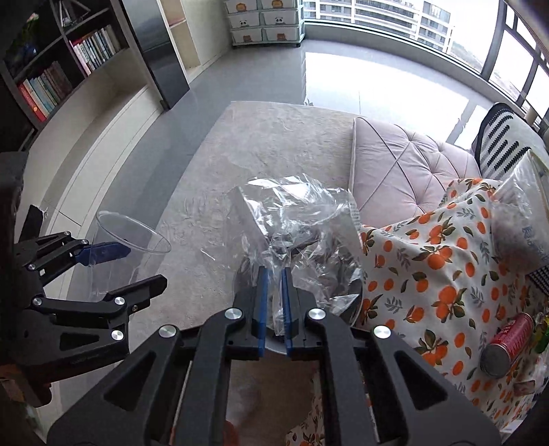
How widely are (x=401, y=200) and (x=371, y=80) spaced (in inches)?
44.31

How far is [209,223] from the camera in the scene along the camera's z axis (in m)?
0.717

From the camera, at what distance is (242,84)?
117.4 centimetres

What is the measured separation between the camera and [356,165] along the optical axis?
0.642 m

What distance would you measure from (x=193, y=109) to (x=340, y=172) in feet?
3.124

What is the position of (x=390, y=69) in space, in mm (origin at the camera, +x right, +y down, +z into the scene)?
(988, -1281, 1238)

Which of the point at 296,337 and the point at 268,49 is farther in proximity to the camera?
the point at 268,49

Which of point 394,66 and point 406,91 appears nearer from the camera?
point 406,91

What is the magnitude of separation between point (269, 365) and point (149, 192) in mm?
841

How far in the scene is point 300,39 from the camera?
1.387 metres

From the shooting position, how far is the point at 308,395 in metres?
0.446

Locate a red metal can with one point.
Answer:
(508, 343)

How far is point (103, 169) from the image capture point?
83.2 cm

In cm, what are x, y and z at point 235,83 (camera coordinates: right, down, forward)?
(-25.9, -92.2, 118.8)

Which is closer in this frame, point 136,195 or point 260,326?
point 260,326

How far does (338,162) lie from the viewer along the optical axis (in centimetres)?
77.6

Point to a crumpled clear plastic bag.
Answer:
[295, 223]

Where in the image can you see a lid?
(525, 226)

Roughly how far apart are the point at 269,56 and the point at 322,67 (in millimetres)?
500

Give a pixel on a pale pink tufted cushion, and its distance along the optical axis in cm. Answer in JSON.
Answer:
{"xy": [405, 172], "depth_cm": 61.0}

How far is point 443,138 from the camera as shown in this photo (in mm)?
870
